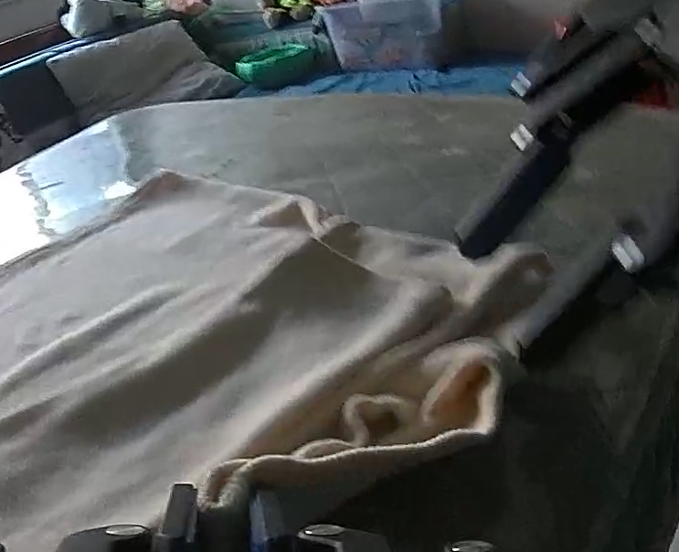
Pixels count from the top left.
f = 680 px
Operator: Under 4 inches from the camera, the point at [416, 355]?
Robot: no
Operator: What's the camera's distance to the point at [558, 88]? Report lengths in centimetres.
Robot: about 22.8 centimetres
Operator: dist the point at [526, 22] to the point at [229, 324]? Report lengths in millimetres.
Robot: about 2129 millimetres
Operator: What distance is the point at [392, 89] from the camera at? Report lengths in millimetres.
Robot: about 1929 millimetres
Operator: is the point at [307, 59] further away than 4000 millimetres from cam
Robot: no
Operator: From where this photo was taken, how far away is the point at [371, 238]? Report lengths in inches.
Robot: about 11.7 inches
